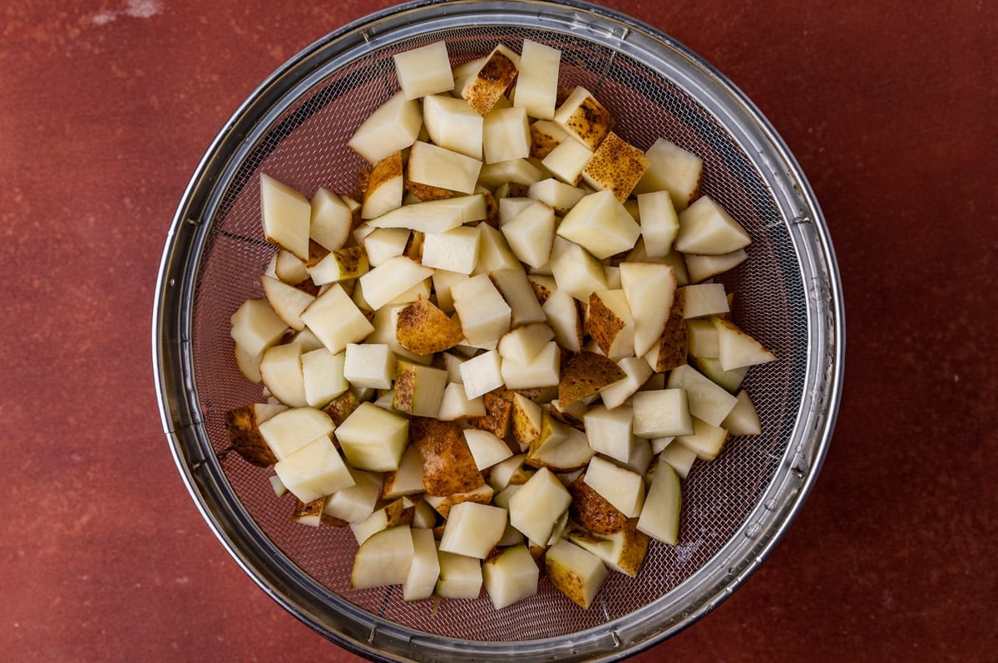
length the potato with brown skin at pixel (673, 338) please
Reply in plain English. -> It's about 28 mm long.
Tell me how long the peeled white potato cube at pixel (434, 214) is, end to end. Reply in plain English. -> Best guess, 40 mm.
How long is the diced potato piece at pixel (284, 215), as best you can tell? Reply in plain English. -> I'd say 32 mm.
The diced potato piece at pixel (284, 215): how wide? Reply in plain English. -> Probably around 17 mm.
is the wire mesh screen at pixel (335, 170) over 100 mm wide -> yes
